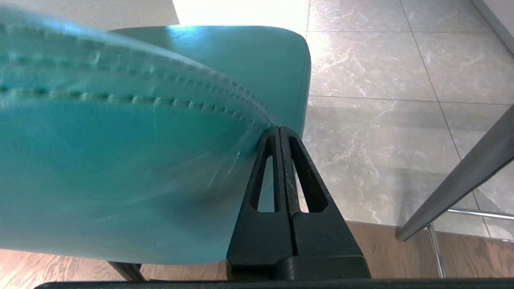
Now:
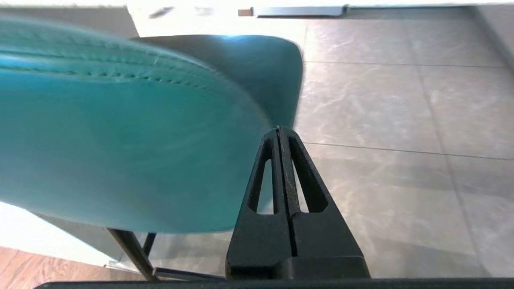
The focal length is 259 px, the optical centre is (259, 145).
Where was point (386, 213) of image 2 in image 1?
[388, 147]
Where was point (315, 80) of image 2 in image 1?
[319, 46]
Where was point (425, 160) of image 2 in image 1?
[421, 107]
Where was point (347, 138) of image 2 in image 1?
[352, 91]
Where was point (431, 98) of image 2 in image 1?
[425, 59]
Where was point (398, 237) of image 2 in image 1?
[399, 164]
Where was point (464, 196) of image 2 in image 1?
[455, 133]
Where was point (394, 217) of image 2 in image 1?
[394, 150]
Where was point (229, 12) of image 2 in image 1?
out of view
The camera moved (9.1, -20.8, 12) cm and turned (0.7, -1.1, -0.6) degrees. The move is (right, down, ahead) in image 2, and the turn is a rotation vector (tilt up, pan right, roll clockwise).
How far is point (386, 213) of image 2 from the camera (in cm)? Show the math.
In image 1: (388, 147)
Lens distortion: small
Corrected for the turn = (388, 147) rotated by (-0.7, 1.1, 0.6) degrees = (394, 152)
Disparity in y = 152 - 213 = -61 px
Pixels from centre = 152 - 145 = 7 px
Depth = (focal length * move down - pixels from centre * move ahead) / disparity = (259 * (-20.8) - 7 * 12) / (-61) = (-5387.2 - 84) / (-61) = -5471.2 / (-61) = 89.7 cm
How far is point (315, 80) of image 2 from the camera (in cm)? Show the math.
In image 1: (319, 46)
Lens distortion: small
Corrected for the turn = (319, 46) rotated by (-0.7, 1.1, 0.6) degrees = (325, 50)
Disparity in y = 50 - 80 = -30 px
Pixels from centre = 50 - 145 = -95 px
Depth = (focal length * move down - pixels from centre * move ahead) / disparity = (259 * (-20.8) - (-95) * 12) / (-30) = (-5387.2 - (-1140)) / (-30) = -4247.2 / (-30) = 141.6 cm
